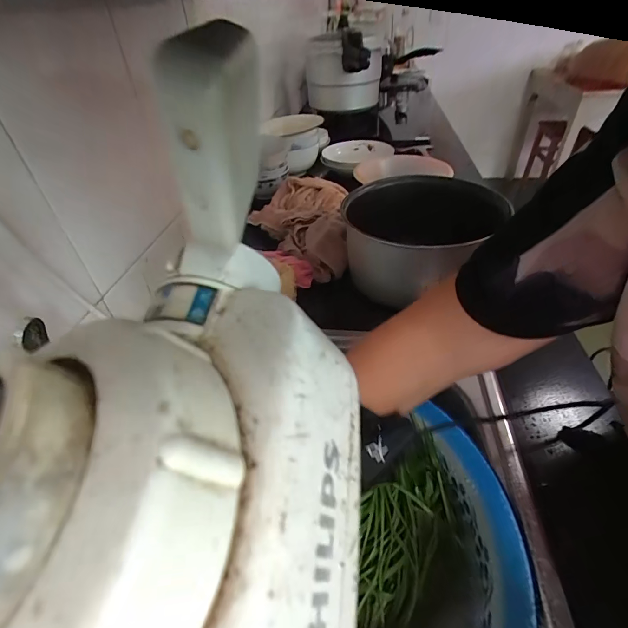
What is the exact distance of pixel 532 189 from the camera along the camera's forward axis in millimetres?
2283

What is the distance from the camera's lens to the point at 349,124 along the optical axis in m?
1.054

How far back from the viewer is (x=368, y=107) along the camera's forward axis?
1044 millimetres

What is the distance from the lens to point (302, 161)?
32.41 inches

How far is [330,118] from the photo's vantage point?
39.10 inches

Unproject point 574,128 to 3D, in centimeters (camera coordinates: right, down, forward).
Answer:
(138.6, -98.4, 189.1)

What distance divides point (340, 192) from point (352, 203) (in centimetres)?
21.3

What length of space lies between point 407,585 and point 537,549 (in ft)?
0.339

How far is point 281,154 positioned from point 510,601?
710mm

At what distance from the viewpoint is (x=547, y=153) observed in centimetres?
221.3

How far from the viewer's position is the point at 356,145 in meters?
0.905

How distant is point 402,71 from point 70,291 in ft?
6.367

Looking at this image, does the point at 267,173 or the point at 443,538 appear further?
the point at 267,173

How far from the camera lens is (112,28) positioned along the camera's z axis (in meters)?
0.411

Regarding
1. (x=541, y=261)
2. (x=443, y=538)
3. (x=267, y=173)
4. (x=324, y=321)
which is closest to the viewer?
(x=541, y=261)

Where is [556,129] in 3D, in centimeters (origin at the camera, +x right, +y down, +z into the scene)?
(140.9, -106.9, 206.5)

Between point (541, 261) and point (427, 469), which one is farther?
point (427, 469)

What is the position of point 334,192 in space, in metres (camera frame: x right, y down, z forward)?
(0.039, -0.231, 0.678)

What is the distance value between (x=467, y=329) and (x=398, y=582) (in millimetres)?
212

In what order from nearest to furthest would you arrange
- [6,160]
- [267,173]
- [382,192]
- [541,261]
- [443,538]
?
[541,261] → [6,160] → [443,538] → [382,192] → [267,173]

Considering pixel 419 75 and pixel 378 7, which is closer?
pixel 378 7

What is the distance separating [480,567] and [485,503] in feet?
0.179

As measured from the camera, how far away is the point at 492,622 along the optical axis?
0.257m
